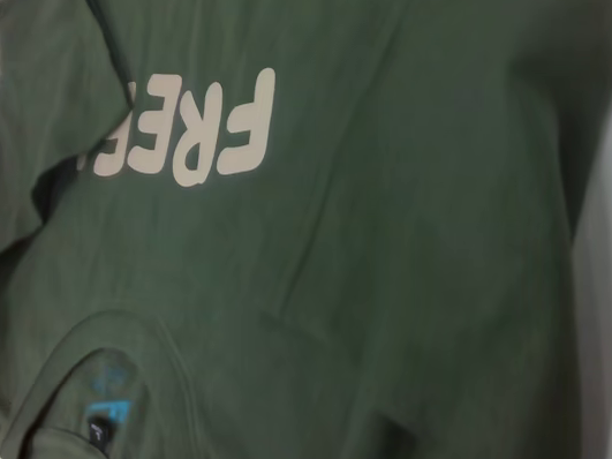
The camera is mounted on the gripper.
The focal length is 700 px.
> From the camera, how far is the point at (22, 436)? (Unit: cm) Leave out the unit.
40.5
> The shirt near (383, 231) is how far from the camera? (Unit: cm) Leave out the unit.
24.4
> What is the depth value of the point at (482, 403)? (Unit: cm) Leave out the unit.
20.6
> Determine whether the point at (16, 264) or the point at (267, 261) is closer to the camera.
point at (267, 261)
> Depth estimate for the point at (267, 248), please. (Unit: cm) Leave out the unit.
28.7
> The point at (186, 152) is less than 50 centimetres from camera, true?
Yes
> What is the Euclidean distance between the shirt near (383, 231) and the point at (267, 261)? (Unit: cm) Leave out the unit.
6.1
> depth from camera for the point at (496, 310)
(Unit: cm) Leave out the unit.
20.7
